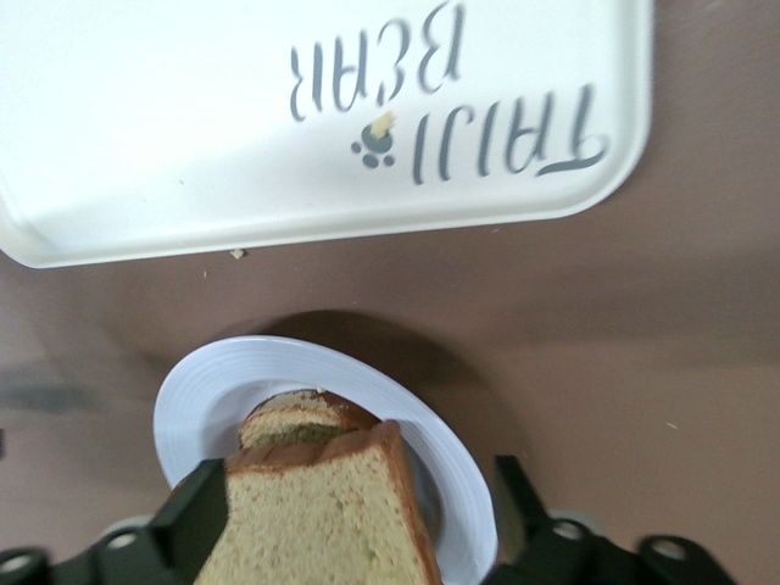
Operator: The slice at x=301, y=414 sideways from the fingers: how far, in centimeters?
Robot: Left: 4.0 centimeters.
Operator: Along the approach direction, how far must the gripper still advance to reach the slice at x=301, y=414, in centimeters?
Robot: 10.1 centimeters.
